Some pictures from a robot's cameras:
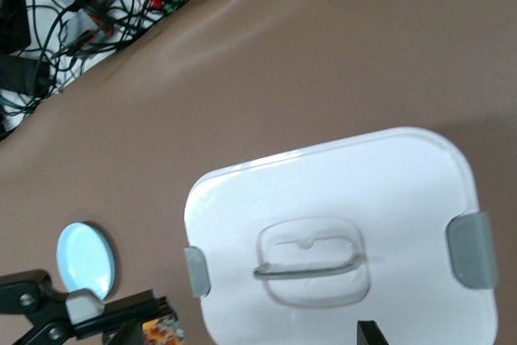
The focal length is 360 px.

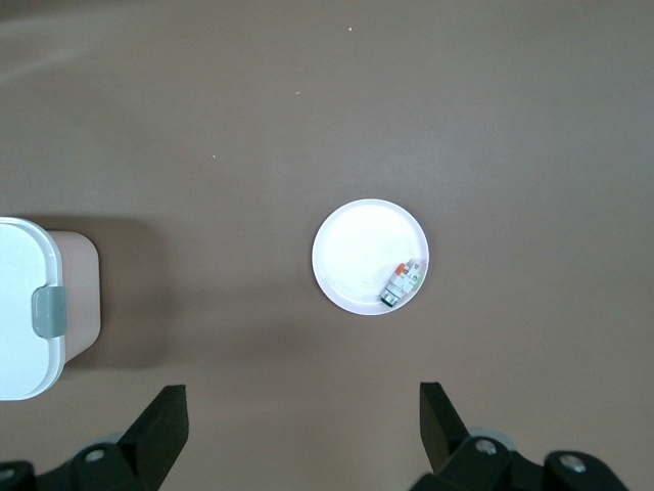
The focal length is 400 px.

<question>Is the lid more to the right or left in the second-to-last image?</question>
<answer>Right</answer>
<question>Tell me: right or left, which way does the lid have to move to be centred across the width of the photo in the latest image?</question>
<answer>Right</answer>
